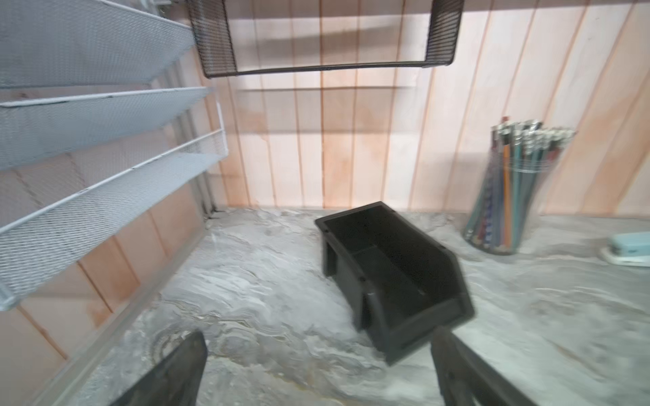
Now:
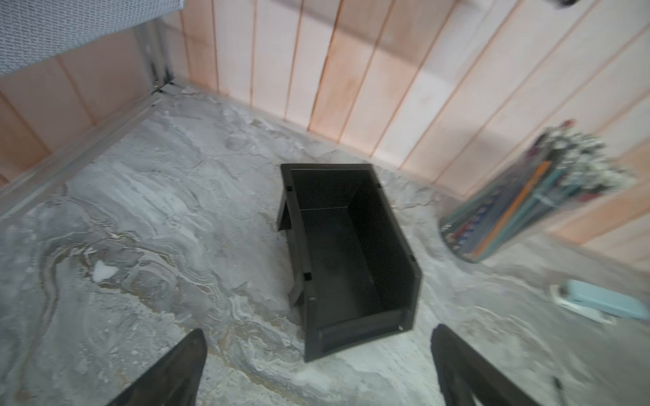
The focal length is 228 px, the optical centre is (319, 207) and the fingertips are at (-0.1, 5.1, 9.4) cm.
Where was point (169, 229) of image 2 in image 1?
[240, 301]
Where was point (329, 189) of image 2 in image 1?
[357, 231]
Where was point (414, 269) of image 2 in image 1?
[447, 254]
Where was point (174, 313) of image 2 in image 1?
[261, 364]
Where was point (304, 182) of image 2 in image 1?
[336, 228]
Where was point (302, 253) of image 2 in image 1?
[352, 266]
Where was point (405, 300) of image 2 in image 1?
[453, 288]
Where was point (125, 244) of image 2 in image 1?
[210, 321]
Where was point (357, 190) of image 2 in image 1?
[379, 225]
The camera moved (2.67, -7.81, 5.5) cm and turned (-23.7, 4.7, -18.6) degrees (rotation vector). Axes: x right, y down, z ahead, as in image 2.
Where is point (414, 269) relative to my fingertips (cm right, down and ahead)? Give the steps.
Same point in image 1: (447, 254)
Lens distortion: small
Corrected for the turn = (447, 254) rotated by (23.7, -4.7, 18.6) degrees = (415, 193)
Disparity in y = 193 - 269 = -76 px
Pixels from centre = 193 - 207 = -14 px
Depth = (focal length * move down - pixels from centre * move ahead) / disparity = (228 * (-7.81) - (-14) * 5.5) / (-76) = (-1780.68 - (-77)) / (-76) = -1703.68 / (-76) = 22.4 cm
Right of the camera ≈ 9.3 cm
Down from the camera ≈ 5.7 cm
From the fingertips = (right, down, depth) - fingertips = (9.3, 5.7, 22.4) - (-0.1, 5.1, 9.4) = (9.4, 0.6, 13.0) cm
Is that point where the fingertips would close? no
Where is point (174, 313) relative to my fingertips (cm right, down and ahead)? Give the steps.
Same point in image 1: (261, 364)
Lens distortion: small
Corrected for the turn = (261, 364) rotated by (23.7, -4.7, 18.6) degrees = (223, 230)
Disparity in y = 230 - 313 = -83 px
Pixels from centre = 230 - 207 = 23 px
Depth = (focal length * move down - pixels from centre * move ahead) / disparity = (228 * (-7.81) - 23 * 5.5) / (-83) = (-1780.68 - 126.5) / (-83) = -1907.18 / (-83) = 23.0 cm
Right of the camera ≈ -14.7 cm
Down from the camera ≈ 10.1 cm
From the fingertips = (right, down, depth) - fingertips = (-14.7, 10.1, 23.0) - (-0.1, 5.1, 9.4) = (-14.6, 5.0, 13.6) cm
Is that point where the fingertips would close? no
